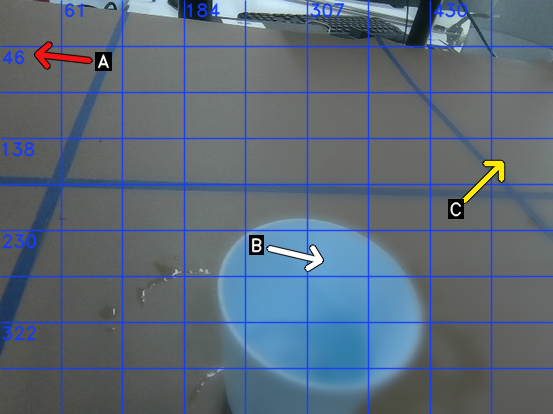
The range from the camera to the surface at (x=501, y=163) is 16.8 inches.
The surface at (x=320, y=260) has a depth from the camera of 7.3 inches.
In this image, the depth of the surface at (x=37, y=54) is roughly 17.1 inches.
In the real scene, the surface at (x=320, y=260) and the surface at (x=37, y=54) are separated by 16.6 inches, point to point.
